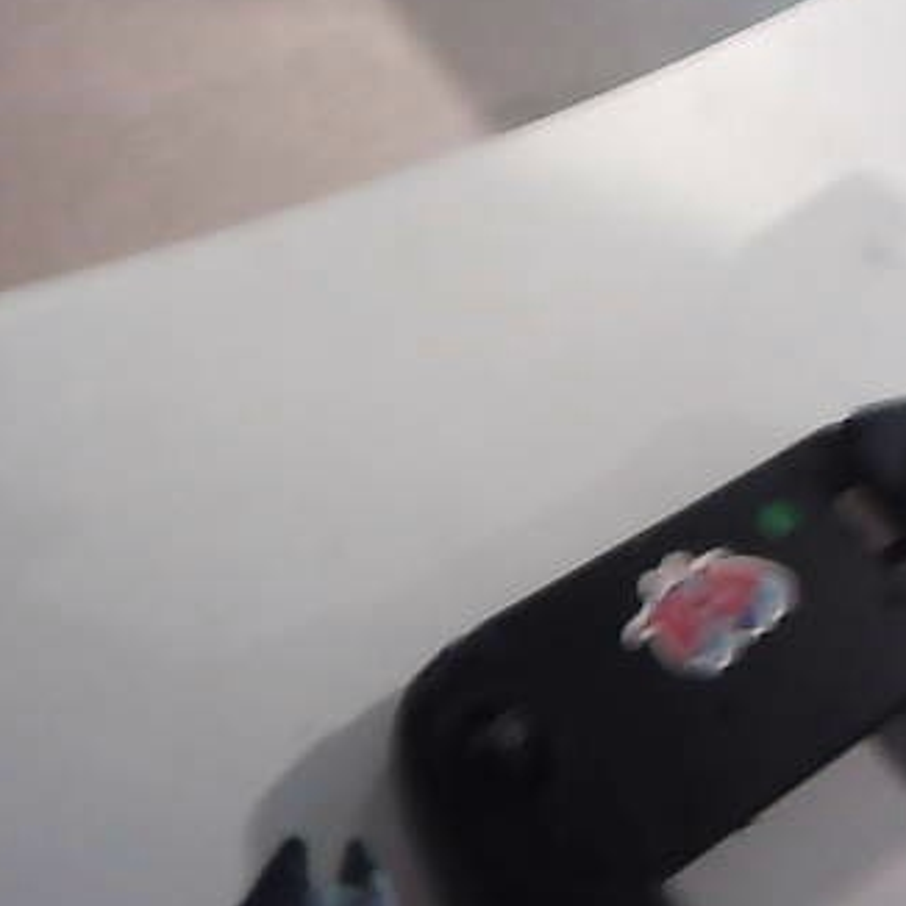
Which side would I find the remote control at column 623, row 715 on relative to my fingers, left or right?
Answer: Easy: right.
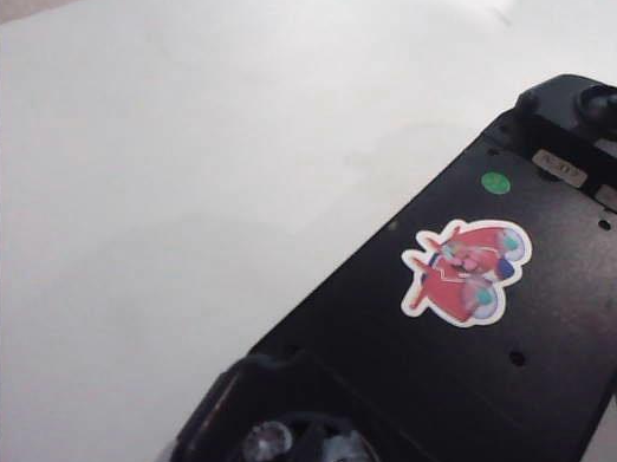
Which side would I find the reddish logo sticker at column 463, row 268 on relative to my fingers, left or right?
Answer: Easy: right.
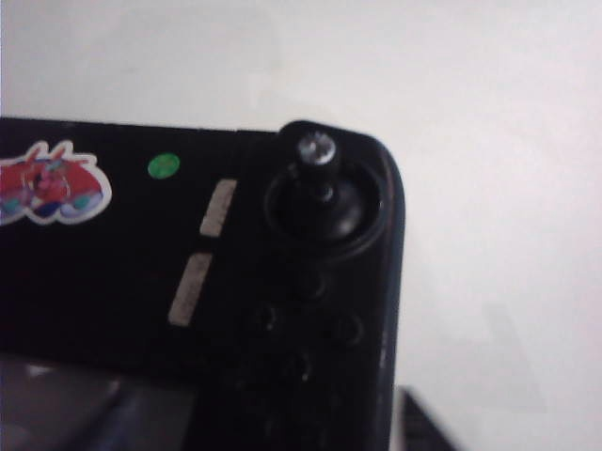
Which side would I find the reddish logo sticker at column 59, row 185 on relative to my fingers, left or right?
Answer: Easy: left.
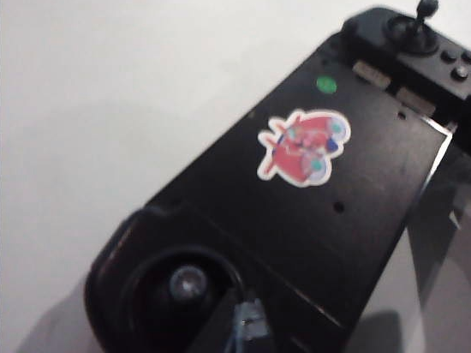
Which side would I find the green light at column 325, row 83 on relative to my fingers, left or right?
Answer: Easy: right.
